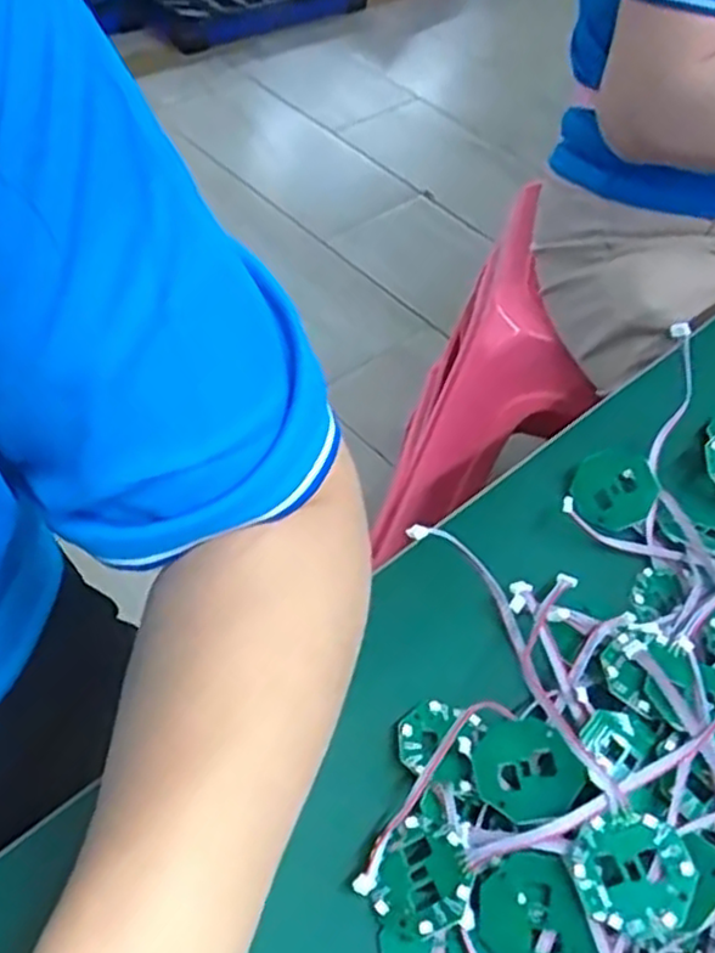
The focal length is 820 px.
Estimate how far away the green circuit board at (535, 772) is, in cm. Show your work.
Opposite edges: (472, 772), (586, 772)
Physical size ≈ 3.8 cm
Size in the image = 586 − 472 = 114 px
Distance = focal length × physical size / size in the image = 820 × 3.8 / 114 = 27.3 cm
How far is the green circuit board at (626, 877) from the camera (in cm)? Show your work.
Opposite edges: (633, 811), (634, 942)
Physical size ≈ 4.0 cm
Size in the image = √((634 − 633)² + (942 − 811)²) = 131 px
Distance = focal length × physical size / size in the image = 820 × 4.0 / 131 = 25.0 cm
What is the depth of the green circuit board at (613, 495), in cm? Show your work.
Opposite edges: (568, 490), (659, 490)
Physical size ≈ 4.1 cm
Size in the image = 659 − 568 = 91 px
Distance = focal length × physical size / size in the image = 820 × 4.1 / 91 = 36.9 cm
